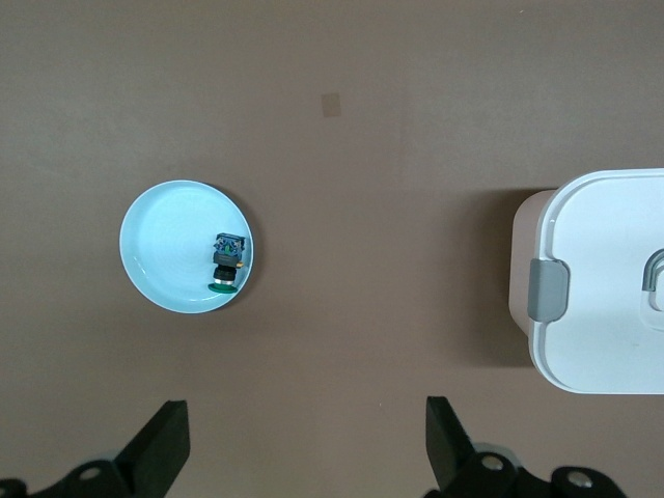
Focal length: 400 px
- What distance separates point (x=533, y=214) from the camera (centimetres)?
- 43.2 cm
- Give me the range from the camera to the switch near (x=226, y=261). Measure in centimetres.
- 53.6 cm
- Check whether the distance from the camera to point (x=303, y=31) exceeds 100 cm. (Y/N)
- N
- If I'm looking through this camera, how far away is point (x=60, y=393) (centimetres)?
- 61.5 cm
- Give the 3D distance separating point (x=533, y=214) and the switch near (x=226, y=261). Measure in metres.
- 0.378 m
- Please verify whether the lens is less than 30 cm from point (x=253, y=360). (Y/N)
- N
